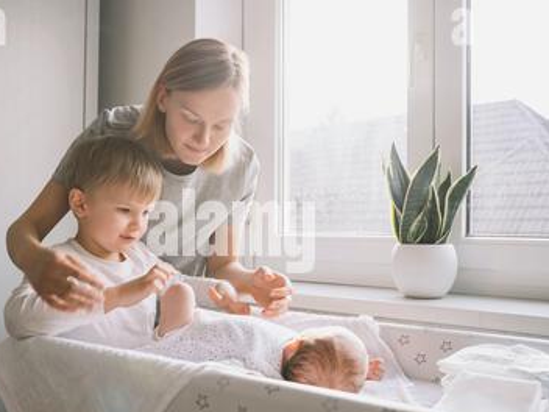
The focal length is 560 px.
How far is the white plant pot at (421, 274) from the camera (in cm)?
110.3
